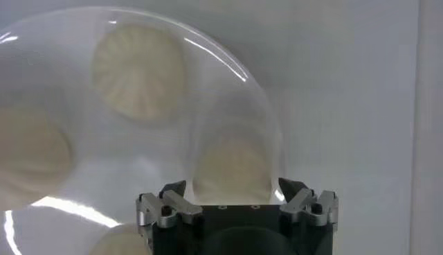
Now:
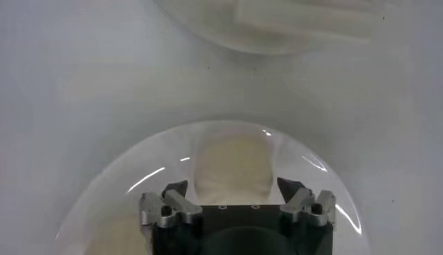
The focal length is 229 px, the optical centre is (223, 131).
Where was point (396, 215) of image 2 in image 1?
[320, 137]
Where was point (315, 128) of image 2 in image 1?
[241, 39]
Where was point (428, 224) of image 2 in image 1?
[349, 148]
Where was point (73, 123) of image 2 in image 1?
out of view
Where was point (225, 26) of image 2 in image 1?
out of view
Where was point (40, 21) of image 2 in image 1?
out of view
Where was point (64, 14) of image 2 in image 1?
out of view
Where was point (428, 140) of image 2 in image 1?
[357, 65]
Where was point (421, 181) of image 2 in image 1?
[346, 105]
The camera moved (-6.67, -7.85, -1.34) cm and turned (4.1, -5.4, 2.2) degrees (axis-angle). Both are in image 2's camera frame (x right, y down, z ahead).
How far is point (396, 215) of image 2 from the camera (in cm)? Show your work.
In image 1: (320, 137)
Lens distortion: small
Without the rotation = (320, 137) rotated by (-4.1, 5.4, -2.2) degrees = (348, 150)
Disparity in y = 150 - 215 = -65 px
Pixels from centre = 150 - 131 = 19 px
Depth = (focal length * move down - pixels from centre * move ahead) / disparity = (229 * (-7.85) - 19 * (-1.34)) / (-65) = (-1797.65 - (-25.46)) / (-65) = -1772.19 / (-65) = 27.3 cm
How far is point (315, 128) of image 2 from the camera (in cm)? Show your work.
In image 1: (241, 39)
Lens distortion: small
Without the rotation = (241, 39) rotated by (-4.1, 5.4, -2.2) degrees = (259, 56)
Disparity in y = 56 - 128 = -72 px
Pixels from centre = 56 - 131 = -75 px
Depth = (focal length * move down - pixels from centre * move ahead) / disparity = (229 * (-7.85) - (-75) * (-1.34)) / (-72) = (-1797.65 - 100.5) / (-72) = -1898.15 / (-72) = 26.4 cm
